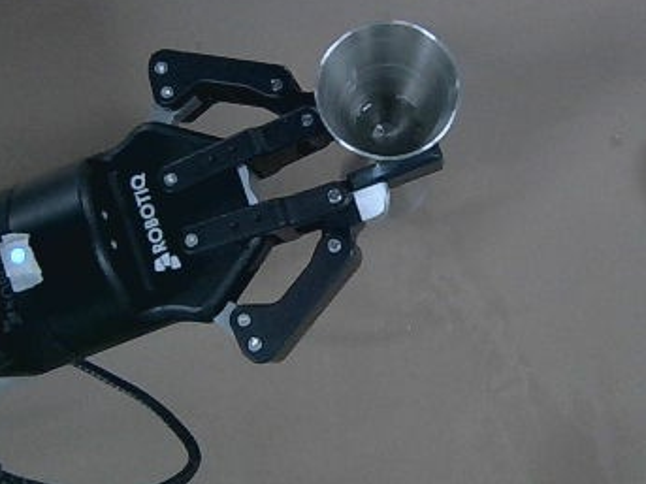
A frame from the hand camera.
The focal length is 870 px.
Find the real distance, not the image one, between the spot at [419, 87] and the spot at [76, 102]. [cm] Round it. Roughly 34 cm
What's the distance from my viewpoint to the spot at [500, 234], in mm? Roughly 506 mm
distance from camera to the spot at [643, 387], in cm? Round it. Roughly 47 cm
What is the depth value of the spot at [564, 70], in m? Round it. Roughly 0.53 m
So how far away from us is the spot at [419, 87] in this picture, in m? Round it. Roughly 0.31 m
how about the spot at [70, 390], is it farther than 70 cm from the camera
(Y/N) N
